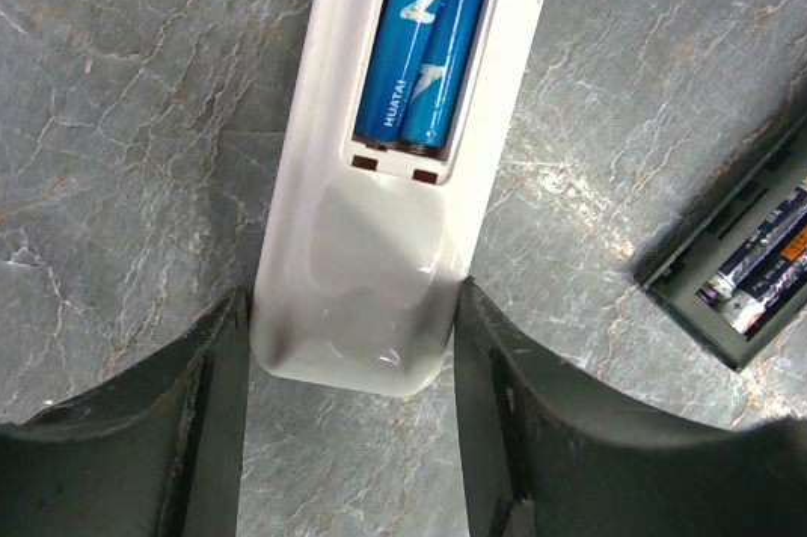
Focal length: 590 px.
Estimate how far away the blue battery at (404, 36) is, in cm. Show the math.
Real size ≈ 1.1 cm
Edges: (378, 29), (426, 43)
Size in pixels = sqrt((426 - 378)^2 + (43 - 29)^2) = 50 px
Depth = focal length * real size / size in pixels = 590 * 1.1 / 50 = 13.0 cm
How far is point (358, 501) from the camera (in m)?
0.167
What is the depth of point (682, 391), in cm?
16.8
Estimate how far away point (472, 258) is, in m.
0.155
